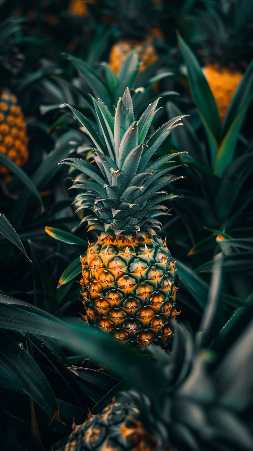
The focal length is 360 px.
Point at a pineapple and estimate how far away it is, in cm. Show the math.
Pixel: (128, 227)
Opposite edges: (124, 92), (133, 344)
Size in pixels = √((133 - 124)² + (344 - 92)²) = 252 px
Actual size ≈ 30.3 cm
Distance = focal length × actual size / size in pixels = 360 × 30.3 / 252 = 43.3 cm
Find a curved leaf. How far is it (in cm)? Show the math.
Pixel: (65, 236)
Opposite edges: (44, 228), (87, 245)
Size in pixels = √((87 - 44)² + (245 - 228)²) = 46 px
Actual size ≈ 6.1 cm
Distance = focal length × actual size / size in pixels = 360 × 6.1 / 46 = 47.7 cm
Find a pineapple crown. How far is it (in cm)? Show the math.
Pixel: (124, 170)
Opposite edges: (123, 233), (127, 88)
Size in pixels = √((127 - 123)² + (233 - 88)²) = 145 px
Actual size ≈ 17.4 cm
Distance = focal length × actual size / size in pixels = 360 × 17.4 / 145 = 43.2 cm
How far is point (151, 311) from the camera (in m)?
0.431
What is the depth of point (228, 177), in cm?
56.1
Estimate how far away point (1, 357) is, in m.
0.404
